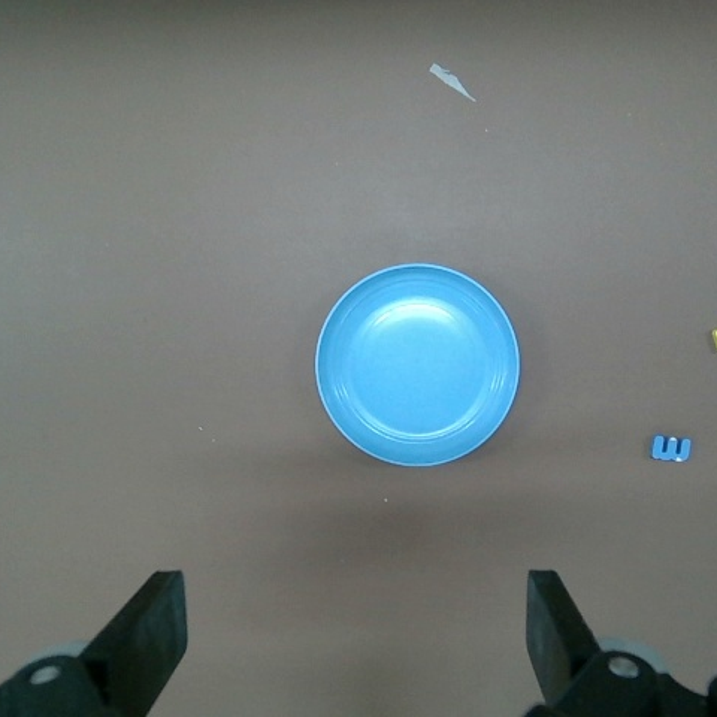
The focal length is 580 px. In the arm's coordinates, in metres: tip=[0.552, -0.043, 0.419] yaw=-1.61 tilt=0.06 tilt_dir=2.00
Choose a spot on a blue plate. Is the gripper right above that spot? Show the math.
Blue plate: at (420, 365)
Where the gripper would land: (407, 378)
Error right in the picture ≈ 0.014 m
Error up in the picture ≈ 0.013 m
Picture right, in the arm's axes = (cos(yaw), sin(yaw)) = (cos(-1.61), sin(-1.61)) = (-0.039, -0.999)
Picture up, in the arm's axes = (-sin(yaw), cos(yaw)) = (0.999, -0.039)
Move = error right × picture right + error up × picture up = 0.014 × (-0.039, -0.999) + 0.013 × (0.999, -0.039) = (0.012, -0.014) m
Target = tip + move = (0.552, -0.043) + (0.012, -0.014) = (0.564, -0.057) m
Length of the move = √(0.012² + (-0.014)²) = 0.018 m
Lined up (within 0.02 m)? 0.018 < 0.02, so yes
